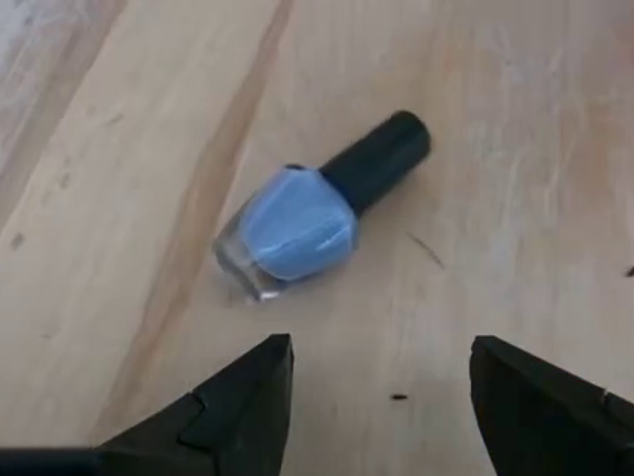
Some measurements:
gripper-frame offset to the light blue nail polish bottle at <297, 224>?
Left 18 millimetres, then up 28 millimetres, then forward 7 millimetres.
